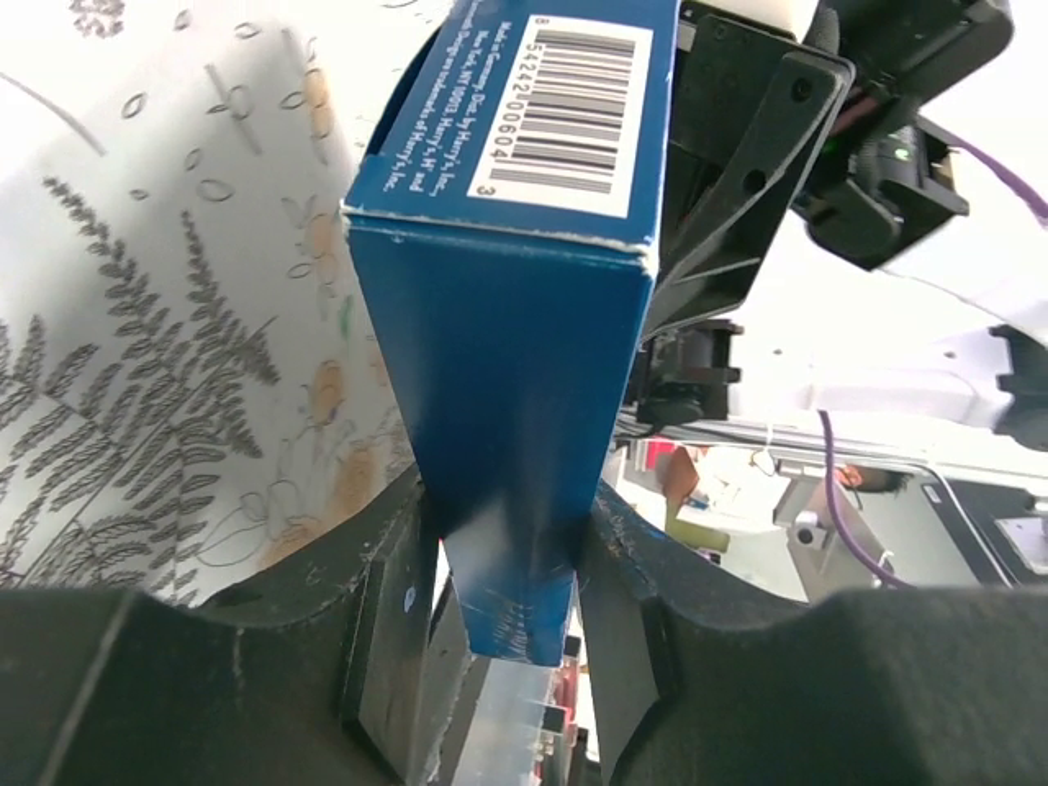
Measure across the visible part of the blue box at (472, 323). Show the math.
Actual size ≈ 3.2 cm
Opposite edges: (370, 315), (638, 336)
Size in the image = sqrt((638 - 370)^2 + (336 - 315)^2) = 269 px
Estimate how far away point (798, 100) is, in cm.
22.3
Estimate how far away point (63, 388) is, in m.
0.104
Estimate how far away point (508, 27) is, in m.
0.087
